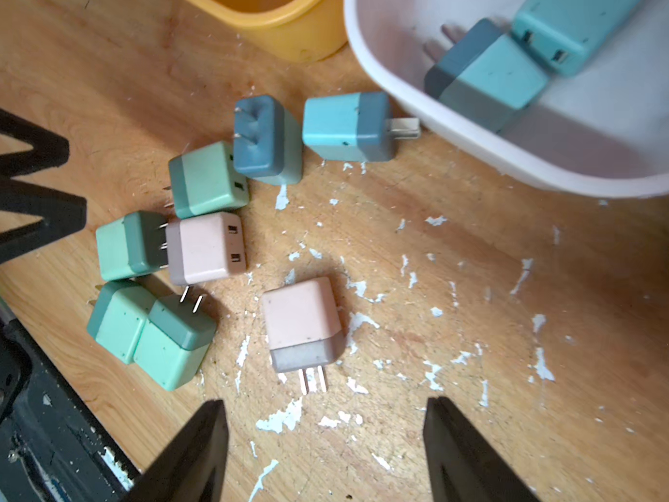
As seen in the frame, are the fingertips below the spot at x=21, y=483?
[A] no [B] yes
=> [A] no
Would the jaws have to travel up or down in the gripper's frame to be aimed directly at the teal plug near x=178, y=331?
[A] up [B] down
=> [B] down
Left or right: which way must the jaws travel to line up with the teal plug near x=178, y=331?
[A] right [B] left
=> [B] left
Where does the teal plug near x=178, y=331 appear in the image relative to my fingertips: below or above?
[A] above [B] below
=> [A] above
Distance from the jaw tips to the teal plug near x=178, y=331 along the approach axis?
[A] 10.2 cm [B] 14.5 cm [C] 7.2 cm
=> [A] 10.2 cm
